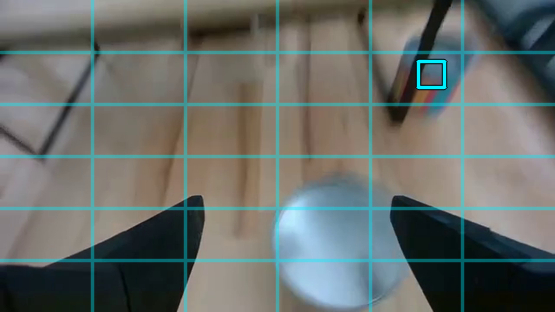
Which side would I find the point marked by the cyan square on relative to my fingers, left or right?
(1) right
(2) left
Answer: 1
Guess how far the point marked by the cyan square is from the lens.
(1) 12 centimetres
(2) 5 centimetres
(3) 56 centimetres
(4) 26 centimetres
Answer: 4
